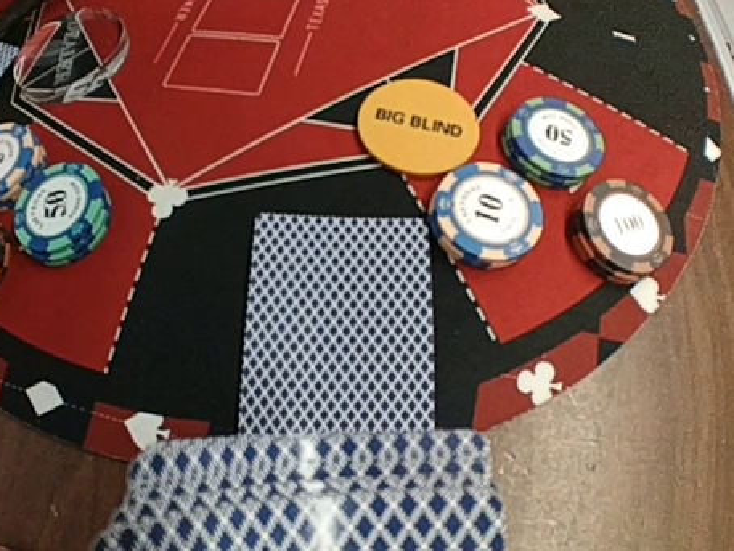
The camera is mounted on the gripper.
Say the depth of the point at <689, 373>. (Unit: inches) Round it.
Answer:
About 7 inches from the camera.
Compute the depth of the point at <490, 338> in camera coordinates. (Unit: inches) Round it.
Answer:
Around 7 inches.
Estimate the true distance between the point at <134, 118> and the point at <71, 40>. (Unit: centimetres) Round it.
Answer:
I'd say 7 centimetres.
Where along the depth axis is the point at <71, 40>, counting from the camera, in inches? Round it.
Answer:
9 inches, roughly.
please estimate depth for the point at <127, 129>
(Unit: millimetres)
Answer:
210 millimetres from the camera.
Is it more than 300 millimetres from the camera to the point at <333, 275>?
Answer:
No.
